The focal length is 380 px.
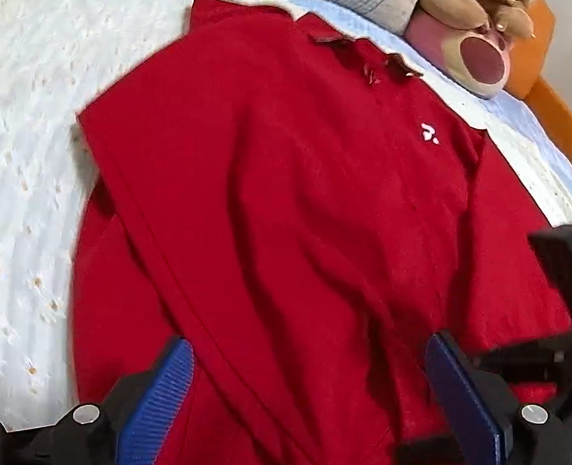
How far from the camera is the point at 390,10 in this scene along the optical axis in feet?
2.455

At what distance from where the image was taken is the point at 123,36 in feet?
1.206

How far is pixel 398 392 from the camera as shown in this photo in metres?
0.231

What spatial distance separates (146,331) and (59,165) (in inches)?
6.07

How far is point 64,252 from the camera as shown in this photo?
224 millimetres

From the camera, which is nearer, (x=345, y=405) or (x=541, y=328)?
(x=345, y=405)

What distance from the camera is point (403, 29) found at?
82.1 centimetres

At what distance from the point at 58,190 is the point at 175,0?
35.5 centimetres

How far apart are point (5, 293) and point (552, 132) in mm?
1416

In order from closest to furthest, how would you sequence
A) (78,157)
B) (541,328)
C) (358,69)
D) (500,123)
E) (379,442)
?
(379,442) < (78,157) < (541,328) < (358,69) < (500,123)

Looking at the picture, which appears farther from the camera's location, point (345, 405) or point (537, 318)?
point (537, 318)

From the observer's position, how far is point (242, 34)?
1.192ft

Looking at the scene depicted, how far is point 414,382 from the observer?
0.796 ft

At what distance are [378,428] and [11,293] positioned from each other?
0.815ft

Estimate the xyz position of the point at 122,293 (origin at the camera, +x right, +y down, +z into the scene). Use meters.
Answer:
(-0.098, 0.036, 0.213)

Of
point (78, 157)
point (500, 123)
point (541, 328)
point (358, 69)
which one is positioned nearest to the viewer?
point (78, 157)

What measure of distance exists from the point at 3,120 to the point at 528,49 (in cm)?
137.0

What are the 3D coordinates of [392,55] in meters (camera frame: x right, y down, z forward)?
(0.154, -0.264, 0.510)

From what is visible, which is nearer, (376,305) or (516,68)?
(376,305)

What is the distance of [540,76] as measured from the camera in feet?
3.589

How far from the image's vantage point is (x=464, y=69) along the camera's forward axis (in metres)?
0.823

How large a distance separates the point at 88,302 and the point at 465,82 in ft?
3.151

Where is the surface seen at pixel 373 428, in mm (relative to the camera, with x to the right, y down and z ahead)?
(55, 124, 216)
